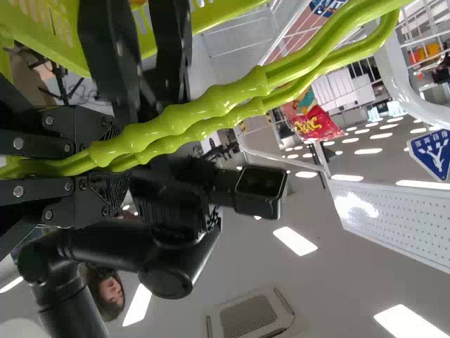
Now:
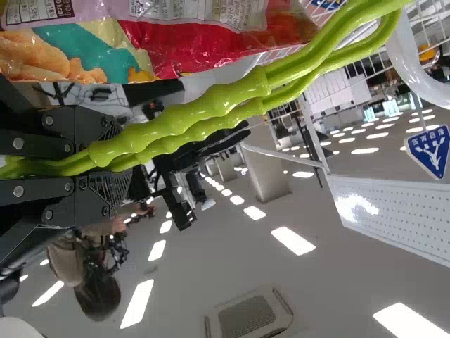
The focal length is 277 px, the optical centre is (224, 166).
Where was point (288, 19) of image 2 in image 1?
moved
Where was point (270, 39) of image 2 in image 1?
moved
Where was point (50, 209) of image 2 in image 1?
on the gripper
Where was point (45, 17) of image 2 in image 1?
moved
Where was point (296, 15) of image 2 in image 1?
moved
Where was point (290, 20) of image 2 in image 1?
moved
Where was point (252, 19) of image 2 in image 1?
moved
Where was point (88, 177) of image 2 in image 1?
on the gripper
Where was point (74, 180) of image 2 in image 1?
on the gripper
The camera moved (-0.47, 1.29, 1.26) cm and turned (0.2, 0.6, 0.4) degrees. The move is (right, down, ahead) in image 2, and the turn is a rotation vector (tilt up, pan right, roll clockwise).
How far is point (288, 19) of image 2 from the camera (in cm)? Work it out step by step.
Match in image 1: it moved, so can't triangulate
Depth by eye ≈ 24.9 cm
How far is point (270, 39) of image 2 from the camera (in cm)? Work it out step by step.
Match in image 1: it moved, so can't triangulate
Depth by eye ≈ 25.1 cm
